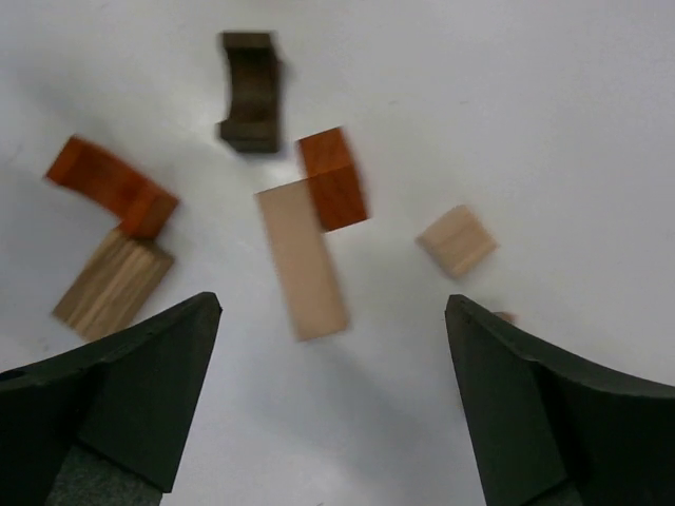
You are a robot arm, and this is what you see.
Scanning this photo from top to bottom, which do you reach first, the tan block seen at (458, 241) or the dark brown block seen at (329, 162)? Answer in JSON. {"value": "the dark brown block"}
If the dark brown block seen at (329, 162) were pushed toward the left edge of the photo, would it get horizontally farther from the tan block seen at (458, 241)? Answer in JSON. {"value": "yes"}
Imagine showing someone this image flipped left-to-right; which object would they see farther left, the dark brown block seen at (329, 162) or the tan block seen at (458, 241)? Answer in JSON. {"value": "the tan block"}
